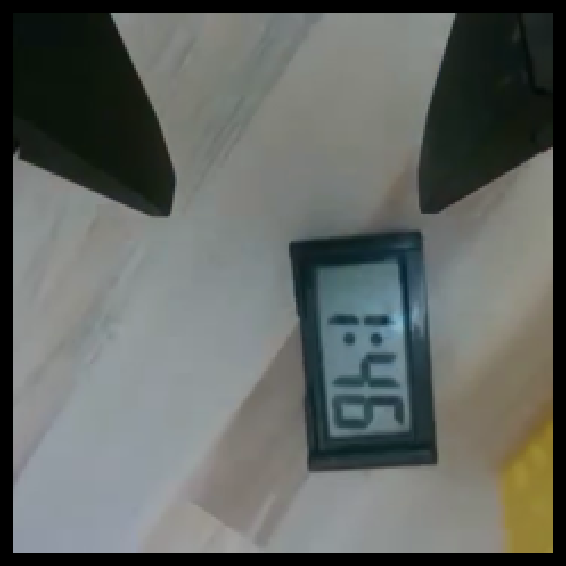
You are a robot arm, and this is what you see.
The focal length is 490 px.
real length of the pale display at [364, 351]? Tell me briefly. About 4.6 cm, I think.
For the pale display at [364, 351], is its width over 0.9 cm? yes
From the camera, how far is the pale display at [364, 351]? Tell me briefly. Roughly 13.1 cm from the viewpoint.
